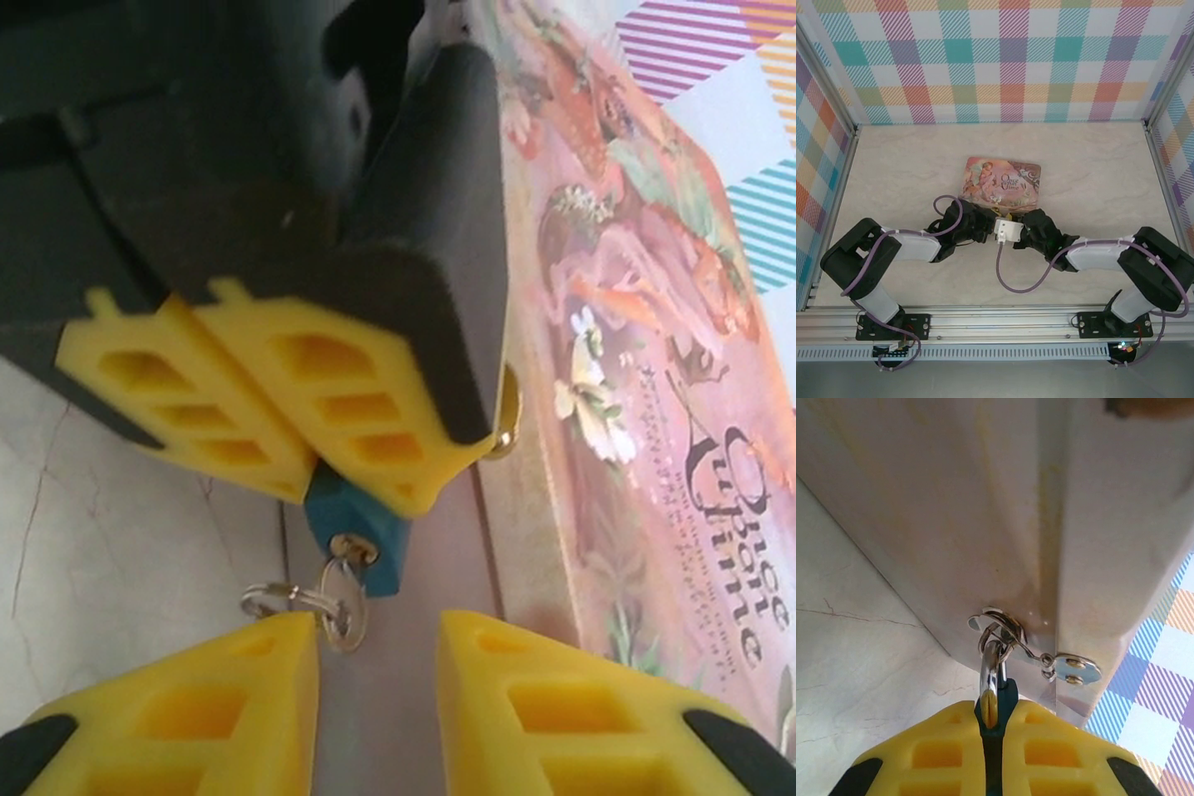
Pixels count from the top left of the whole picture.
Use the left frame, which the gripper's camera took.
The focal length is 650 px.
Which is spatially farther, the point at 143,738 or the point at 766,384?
the point at 766,384

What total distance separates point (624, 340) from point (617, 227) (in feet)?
0.12

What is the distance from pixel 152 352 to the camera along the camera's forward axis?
0.07 metres

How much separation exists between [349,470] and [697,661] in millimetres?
97

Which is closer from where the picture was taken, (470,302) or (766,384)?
(470,302)

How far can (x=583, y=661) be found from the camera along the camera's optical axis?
75 mm

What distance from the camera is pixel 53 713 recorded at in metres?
0.06

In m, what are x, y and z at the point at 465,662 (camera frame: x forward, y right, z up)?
(0.074, 0.008, -0.030)

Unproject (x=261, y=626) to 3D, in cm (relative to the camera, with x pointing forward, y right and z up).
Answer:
(8.4, -1.8, -3.0)

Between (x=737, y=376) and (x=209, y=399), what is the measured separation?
0.621 ft

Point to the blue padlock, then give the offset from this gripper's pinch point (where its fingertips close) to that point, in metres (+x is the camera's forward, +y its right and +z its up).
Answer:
(350, 528), offset (0.009, -0.004, 0.015)

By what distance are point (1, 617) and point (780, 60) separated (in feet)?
1.92

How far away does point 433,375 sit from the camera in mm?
66

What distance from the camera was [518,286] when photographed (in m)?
0.13

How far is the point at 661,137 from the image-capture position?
22.9cm

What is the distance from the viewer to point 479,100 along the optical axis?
7.8 centimetres

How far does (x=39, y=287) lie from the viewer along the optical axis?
2.44 inches

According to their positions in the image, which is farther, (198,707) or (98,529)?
(98,529)
